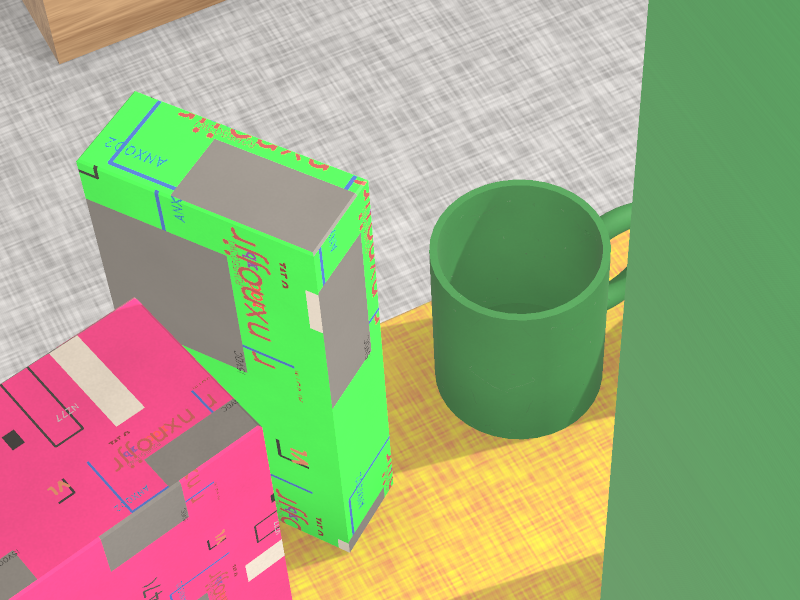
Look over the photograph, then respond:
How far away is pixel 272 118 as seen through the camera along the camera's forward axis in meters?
2.06

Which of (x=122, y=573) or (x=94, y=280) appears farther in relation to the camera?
(x=94, y=280)

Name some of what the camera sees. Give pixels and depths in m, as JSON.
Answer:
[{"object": "box", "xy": [256, 294], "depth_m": 0.643}]

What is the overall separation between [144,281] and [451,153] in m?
1.36

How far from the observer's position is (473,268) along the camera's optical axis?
2.598ft

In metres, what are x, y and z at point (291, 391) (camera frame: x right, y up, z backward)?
(-0.038, -0.032, -0.680)

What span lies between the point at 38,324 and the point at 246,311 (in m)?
1.29

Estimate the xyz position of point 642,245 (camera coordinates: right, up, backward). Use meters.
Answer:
(0.066, 0.015, -0.537)

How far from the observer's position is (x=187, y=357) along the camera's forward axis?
538 mm

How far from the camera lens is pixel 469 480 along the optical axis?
771 mm

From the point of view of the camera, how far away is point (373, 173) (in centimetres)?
200.7

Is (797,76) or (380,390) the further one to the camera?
(380,390)

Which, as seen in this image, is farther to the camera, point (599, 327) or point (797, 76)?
point (599, 327)

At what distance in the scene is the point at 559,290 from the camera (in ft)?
2.63

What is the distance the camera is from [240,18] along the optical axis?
2153 millimetres

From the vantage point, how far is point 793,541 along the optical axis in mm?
514

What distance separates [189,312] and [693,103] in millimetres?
255

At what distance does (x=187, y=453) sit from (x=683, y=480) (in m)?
0.15
